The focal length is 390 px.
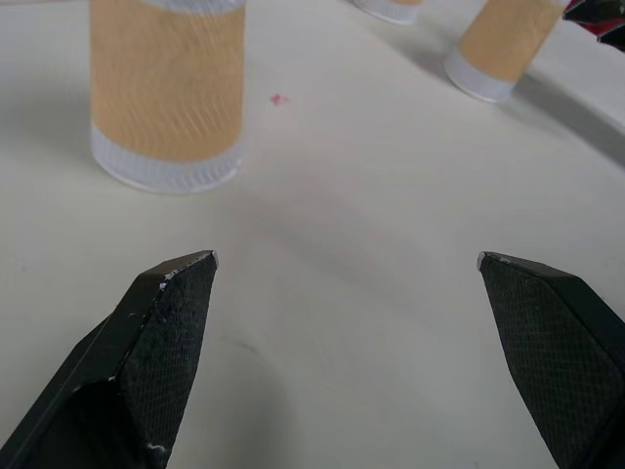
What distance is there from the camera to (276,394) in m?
0.14

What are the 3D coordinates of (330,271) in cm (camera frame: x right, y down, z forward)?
(0.8, 1.6, 17.7)

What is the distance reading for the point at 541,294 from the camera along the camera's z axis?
75 millimetres

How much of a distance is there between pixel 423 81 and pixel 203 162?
0.22 meters

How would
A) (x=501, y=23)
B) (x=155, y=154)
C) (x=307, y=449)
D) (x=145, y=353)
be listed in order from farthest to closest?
(x=501, y=23) → (x=155, y=154) → (x=307, y=449) → (x=145, y=353)

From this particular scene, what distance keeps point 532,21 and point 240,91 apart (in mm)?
248

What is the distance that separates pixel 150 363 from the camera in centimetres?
6.5

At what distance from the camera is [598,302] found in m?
0.07

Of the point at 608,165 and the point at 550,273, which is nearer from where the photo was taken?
the point at 550,273

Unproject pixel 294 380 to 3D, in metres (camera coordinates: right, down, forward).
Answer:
(-0.007, 0.054, 0.142)

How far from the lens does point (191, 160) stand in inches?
6.80

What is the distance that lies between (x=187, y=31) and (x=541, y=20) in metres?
0.28

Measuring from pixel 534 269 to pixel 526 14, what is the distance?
0.29 metres

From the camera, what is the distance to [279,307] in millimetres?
159

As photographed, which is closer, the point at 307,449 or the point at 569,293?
the point at 569,293

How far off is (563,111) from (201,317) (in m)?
0.41

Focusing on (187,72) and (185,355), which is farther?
(187,72)

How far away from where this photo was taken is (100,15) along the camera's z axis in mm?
131

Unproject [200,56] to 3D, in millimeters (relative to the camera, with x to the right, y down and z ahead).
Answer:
(-40, -65, 138)

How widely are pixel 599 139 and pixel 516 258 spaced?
1.155ft

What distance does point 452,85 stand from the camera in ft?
1.07

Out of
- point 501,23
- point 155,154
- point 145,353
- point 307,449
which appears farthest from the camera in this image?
point 501,23

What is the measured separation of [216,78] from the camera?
149 millimetres
